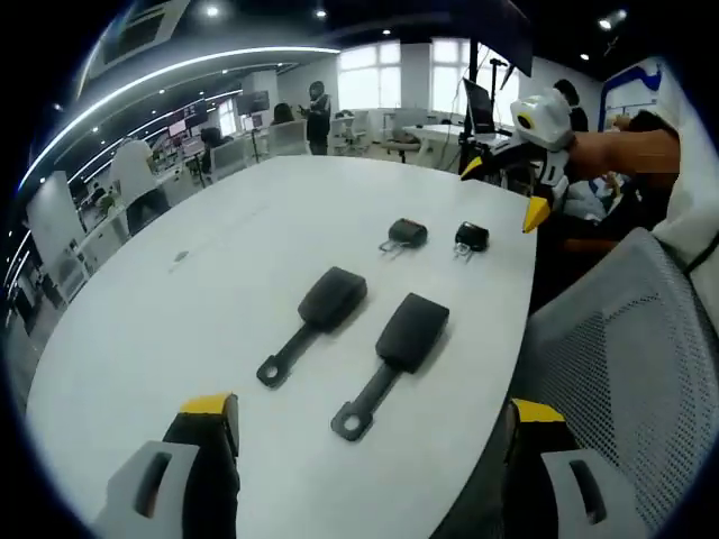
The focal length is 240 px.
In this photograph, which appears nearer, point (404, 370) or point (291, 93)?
point (404, 370)

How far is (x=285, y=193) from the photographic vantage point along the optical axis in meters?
0.529

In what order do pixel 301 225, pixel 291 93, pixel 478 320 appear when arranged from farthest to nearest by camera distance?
pixel 291 93 → pixel 301 225 → pixel 478 320

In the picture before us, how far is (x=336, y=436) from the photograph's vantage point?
0.166 meters

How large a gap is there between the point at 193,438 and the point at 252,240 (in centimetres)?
37.7

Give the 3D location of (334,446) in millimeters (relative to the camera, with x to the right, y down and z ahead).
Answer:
(-28, 131, 159)

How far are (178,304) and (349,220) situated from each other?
31.9cm

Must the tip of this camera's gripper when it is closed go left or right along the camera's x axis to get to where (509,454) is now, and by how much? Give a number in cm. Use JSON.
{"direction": "right", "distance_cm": 4.8}

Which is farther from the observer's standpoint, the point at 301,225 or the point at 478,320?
the point at 301,225

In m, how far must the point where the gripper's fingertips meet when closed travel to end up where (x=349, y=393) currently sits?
0.091

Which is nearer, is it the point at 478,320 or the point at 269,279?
the point at 478,320

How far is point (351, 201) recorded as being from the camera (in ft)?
1.556

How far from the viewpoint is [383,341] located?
0.703 feet

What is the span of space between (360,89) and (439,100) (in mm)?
1561

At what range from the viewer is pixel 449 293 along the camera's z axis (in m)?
0.282

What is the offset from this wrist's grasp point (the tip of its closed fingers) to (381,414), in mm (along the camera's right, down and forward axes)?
(8, 52, 65)

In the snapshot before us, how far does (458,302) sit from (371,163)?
0.620 meters

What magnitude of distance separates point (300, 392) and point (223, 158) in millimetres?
2272

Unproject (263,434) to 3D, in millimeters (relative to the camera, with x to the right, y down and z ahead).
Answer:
(-91, 130, 162)

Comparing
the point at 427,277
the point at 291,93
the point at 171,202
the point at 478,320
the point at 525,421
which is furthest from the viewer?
the point at 291,93

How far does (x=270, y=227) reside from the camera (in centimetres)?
40.9

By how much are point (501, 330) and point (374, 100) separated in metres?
4.864

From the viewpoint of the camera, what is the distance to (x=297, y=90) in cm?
313.1

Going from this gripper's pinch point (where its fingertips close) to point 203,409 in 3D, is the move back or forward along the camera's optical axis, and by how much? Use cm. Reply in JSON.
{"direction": "back", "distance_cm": 4.4}

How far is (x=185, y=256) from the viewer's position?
0.354 meters

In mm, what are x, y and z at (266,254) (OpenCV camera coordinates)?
(-158, -47, 346)

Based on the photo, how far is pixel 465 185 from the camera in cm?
56.6
